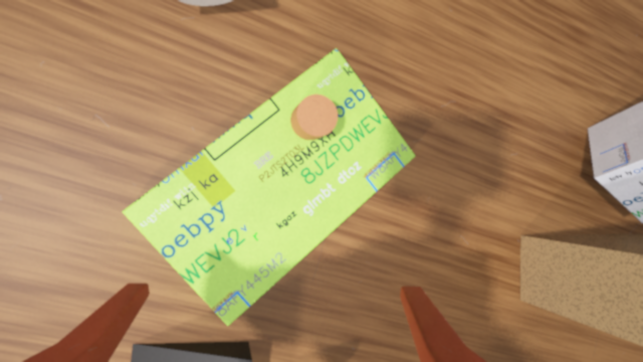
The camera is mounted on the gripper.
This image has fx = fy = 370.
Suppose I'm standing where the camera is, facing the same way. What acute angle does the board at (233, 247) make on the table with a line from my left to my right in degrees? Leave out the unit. 40
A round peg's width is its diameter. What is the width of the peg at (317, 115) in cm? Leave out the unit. 1.7
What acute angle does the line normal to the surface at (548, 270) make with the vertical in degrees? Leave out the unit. 90
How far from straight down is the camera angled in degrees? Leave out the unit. 16
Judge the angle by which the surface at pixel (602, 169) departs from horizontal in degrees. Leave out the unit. 89
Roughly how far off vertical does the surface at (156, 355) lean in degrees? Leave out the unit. 68
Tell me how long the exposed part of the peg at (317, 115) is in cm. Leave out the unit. 1.4
